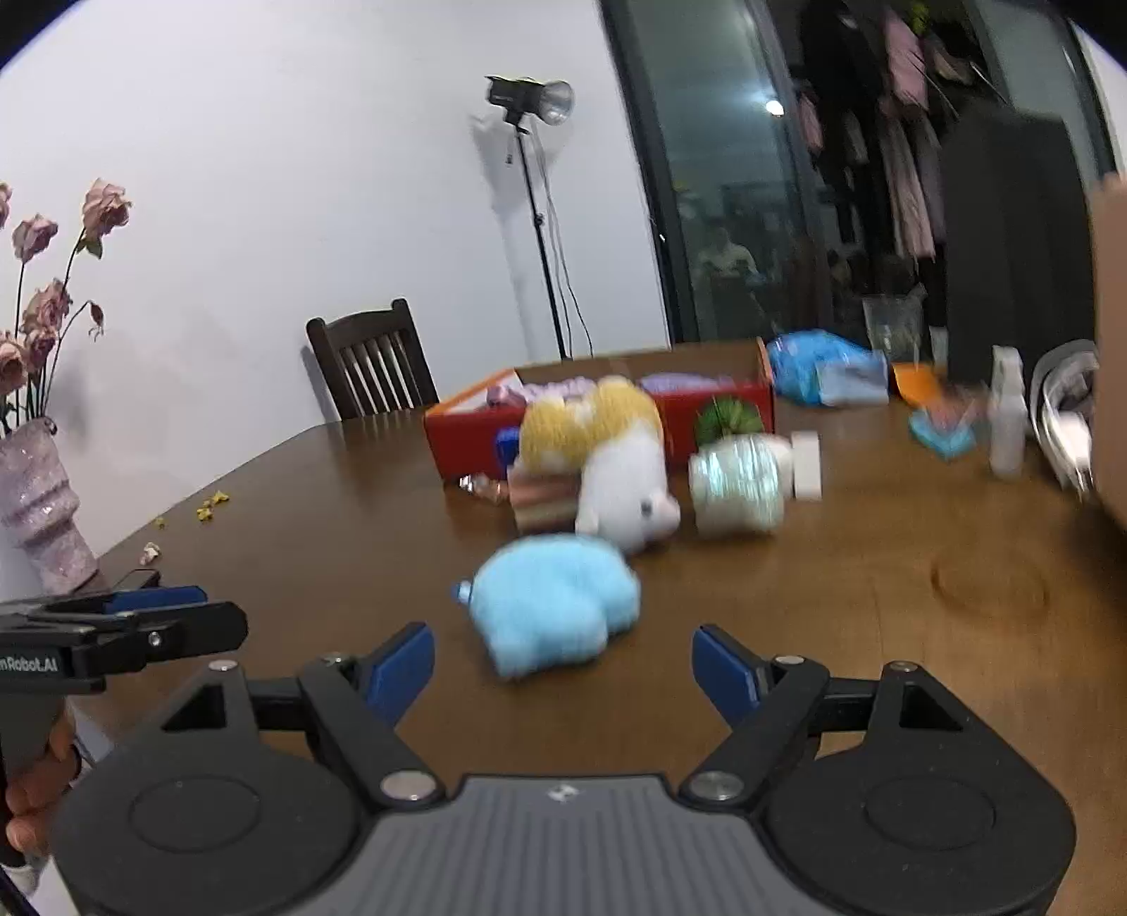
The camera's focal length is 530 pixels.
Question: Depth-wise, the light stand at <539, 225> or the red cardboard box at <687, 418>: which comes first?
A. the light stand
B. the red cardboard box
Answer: B

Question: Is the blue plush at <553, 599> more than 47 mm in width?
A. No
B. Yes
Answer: B

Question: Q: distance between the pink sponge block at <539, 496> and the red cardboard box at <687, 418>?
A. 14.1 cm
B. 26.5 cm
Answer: A

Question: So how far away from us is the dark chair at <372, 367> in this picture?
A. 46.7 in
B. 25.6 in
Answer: A

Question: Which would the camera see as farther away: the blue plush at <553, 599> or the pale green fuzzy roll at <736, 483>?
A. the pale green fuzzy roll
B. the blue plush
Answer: A

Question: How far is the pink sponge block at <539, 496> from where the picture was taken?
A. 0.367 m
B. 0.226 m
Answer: A

